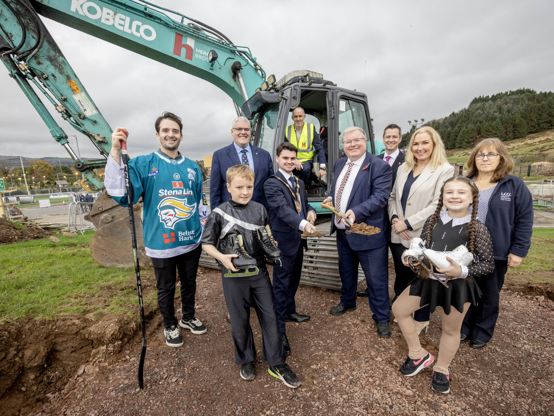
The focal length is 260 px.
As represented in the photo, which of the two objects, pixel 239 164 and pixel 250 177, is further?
pixel 239 164

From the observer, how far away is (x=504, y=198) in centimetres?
229

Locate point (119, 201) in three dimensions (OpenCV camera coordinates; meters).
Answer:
(-1.43, -0.06, 2.42)

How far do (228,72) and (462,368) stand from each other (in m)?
5.82

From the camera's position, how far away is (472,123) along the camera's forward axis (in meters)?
65.7

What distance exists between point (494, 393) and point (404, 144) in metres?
17.4

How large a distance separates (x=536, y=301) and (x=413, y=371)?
2555 millimetres

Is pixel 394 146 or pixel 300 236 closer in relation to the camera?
pixel 300 236

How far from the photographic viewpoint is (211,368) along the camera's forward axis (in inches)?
95.5

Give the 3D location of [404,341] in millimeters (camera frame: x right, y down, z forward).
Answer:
(1326, 1380, 2695)

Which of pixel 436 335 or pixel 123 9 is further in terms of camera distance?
pixel 123 9

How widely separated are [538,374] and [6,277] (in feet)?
22.5

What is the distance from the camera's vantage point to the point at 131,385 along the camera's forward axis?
7.38 ft

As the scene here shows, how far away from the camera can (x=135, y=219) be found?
16.1 ft

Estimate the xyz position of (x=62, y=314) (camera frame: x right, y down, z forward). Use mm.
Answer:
(-2520, 1256, 3173)

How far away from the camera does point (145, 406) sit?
2.05 meters

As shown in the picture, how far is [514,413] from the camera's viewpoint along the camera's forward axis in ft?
6.06

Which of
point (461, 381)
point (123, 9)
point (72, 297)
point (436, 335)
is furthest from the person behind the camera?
point (123, 9)

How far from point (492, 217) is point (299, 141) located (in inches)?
101

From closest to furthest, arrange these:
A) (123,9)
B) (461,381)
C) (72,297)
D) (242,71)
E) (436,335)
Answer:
(461,381)
(436,335)
(72,297)
(123,9)
(242,71)

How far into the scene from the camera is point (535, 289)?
3.60 metres

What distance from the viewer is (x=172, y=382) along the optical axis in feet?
7.50

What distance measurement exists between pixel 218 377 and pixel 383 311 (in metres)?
1.79
